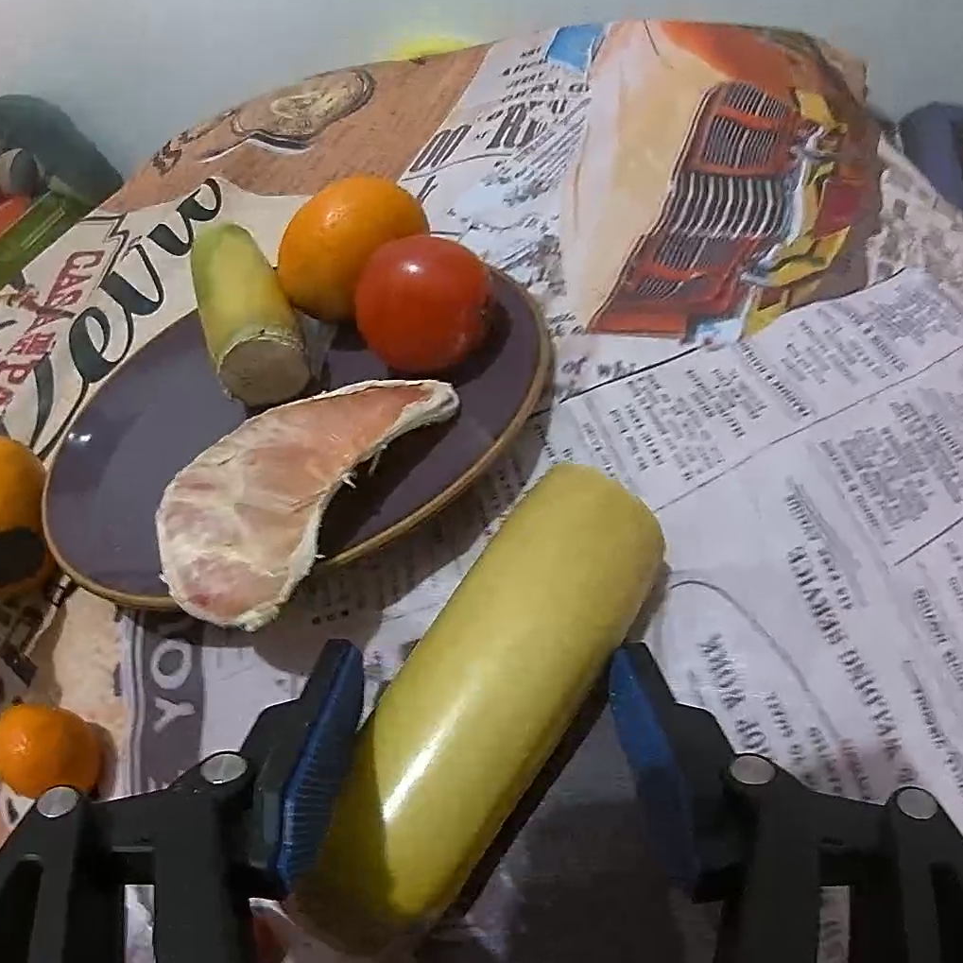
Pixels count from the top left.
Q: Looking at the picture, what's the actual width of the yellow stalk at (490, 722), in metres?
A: 0.034 metres
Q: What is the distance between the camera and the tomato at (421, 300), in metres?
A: 0.170 metres
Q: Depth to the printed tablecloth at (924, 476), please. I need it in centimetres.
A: 12.8 centimetres
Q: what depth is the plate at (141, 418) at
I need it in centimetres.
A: 21.2 centimetres
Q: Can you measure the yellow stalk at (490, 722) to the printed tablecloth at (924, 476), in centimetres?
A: 13.3 centimetres
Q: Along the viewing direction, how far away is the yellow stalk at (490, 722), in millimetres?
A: 102 millimetres
